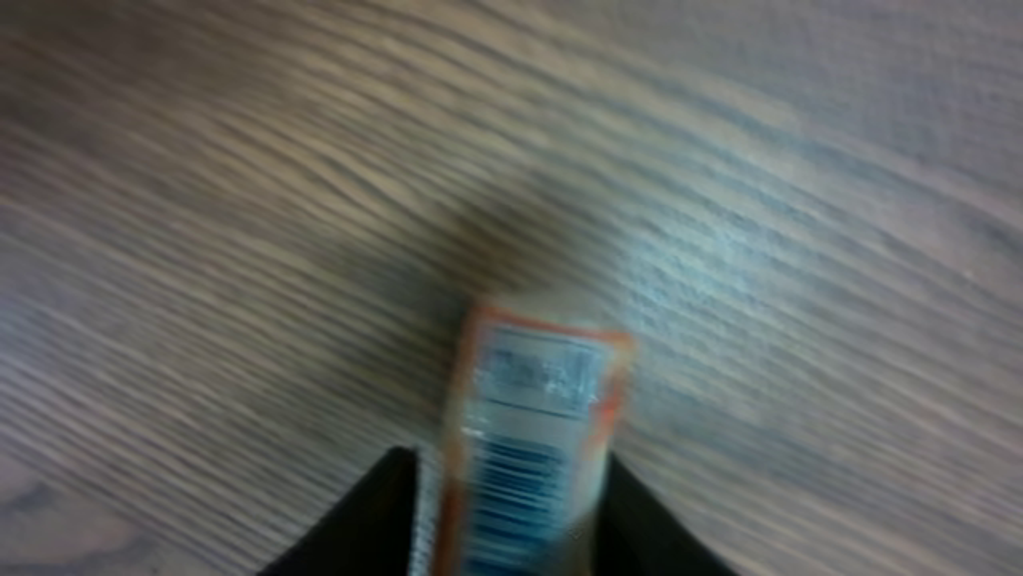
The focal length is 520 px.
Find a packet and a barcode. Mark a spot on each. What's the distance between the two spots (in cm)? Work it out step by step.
Packet: pixel (537, 389), depth ≈ 7.5 cm
Barcode: pixel (520, 469), depth ≈ 7.4 cm
Difference across the image ≈ 1.2 cm
Depth difference = 7.5 - 7.4 = 0.1 cm
Straight-line distance = sqrt(difference across the image^2 + depth difference^2) = sqrt(1.2^2 + 0.1^2) = 1.2 cm
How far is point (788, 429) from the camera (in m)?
0.123
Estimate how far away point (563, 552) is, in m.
0.074
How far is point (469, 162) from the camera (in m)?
0.130
